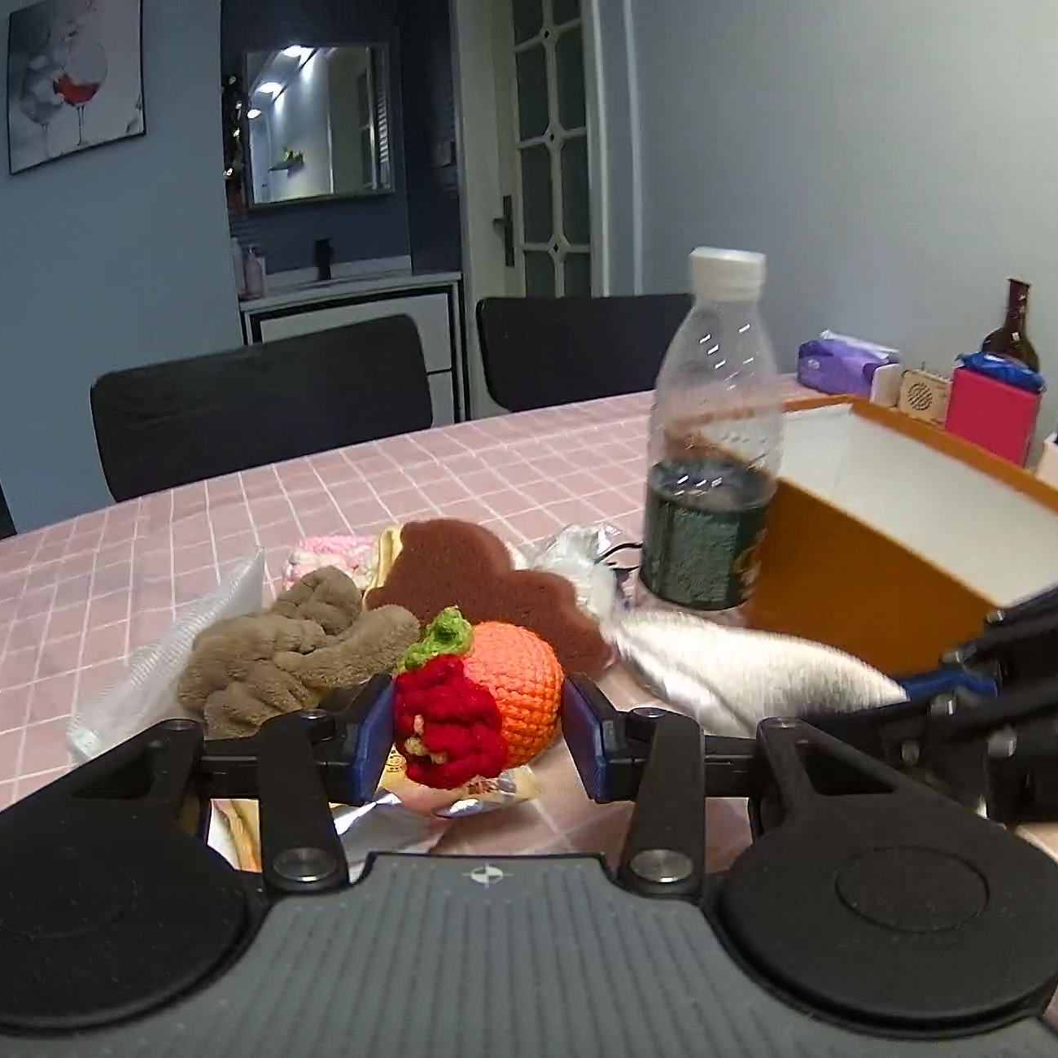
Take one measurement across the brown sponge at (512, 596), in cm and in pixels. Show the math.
Real span ≈ 10.5 cm
Edge pixels: (397, 557), (598, 626)
Span in the image = √((598 - 397)² + (626 - 557)²) = 213 px
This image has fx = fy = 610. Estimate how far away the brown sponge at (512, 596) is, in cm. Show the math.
Distance from the camera = focal length × real span / span in the image = 610 × 10.5 / 213 = 30.1 cm
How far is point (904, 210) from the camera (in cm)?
66.5
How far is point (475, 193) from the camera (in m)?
1.836
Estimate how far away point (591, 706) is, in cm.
12.5
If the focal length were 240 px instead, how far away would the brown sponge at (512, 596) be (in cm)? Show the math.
Distance from the camera = focal length × real span / span in the image = 240 × 10.5 / 213 = 11.8 cm
